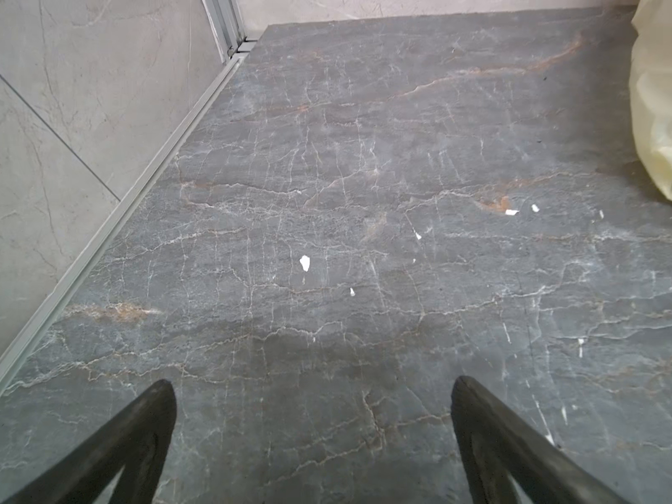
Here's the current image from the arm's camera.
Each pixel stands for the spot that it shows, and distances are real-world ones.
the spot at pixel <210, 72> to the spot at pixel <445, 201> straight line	0.388 metres
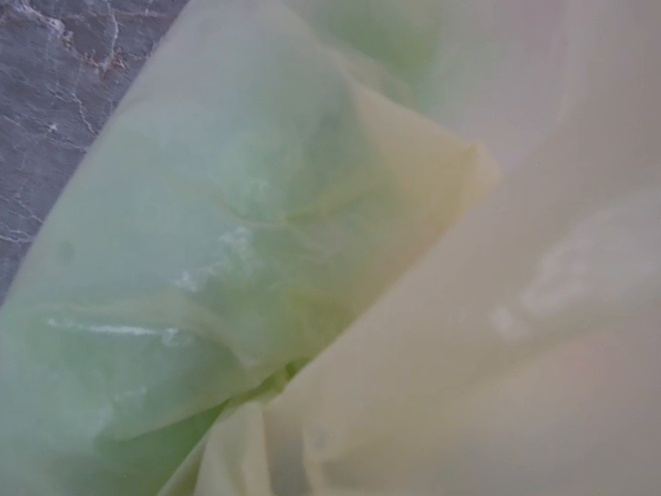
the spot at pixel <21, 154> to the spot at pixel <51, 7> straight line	0.047 metres
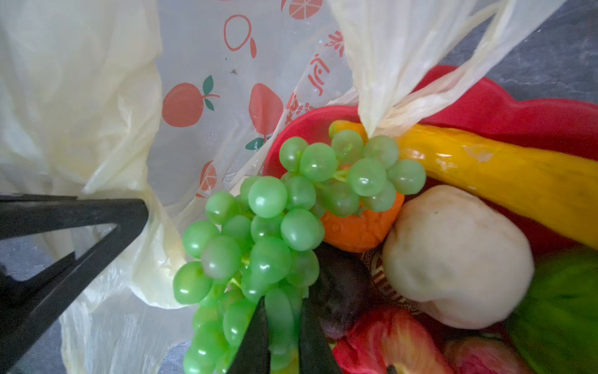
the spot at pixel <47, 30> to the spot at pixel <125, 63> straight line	0.022 metres
